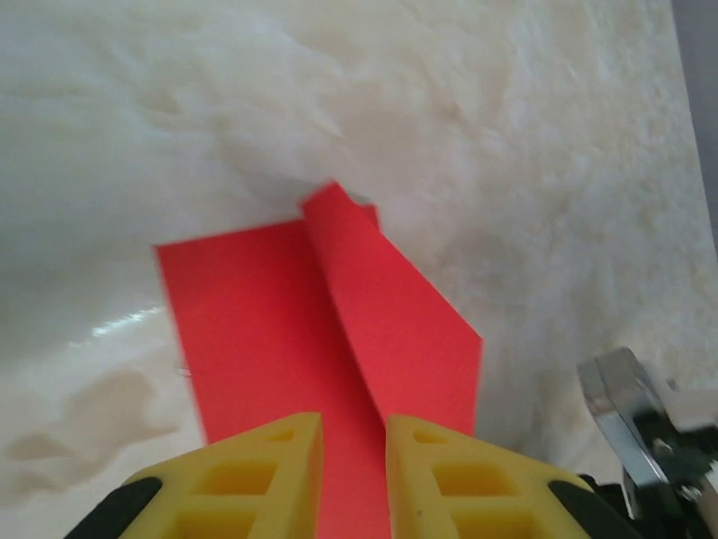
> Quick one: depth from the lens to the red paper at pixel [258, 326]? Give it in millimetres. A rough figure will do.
About 169 mm from the camera.
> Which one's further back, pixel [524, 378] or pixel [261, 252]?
Pixel [524, 378] is further away.
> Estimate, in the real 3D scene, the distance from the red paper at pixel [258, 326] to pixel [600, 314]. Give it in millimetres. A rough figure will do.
Somewhere around 268 mm.
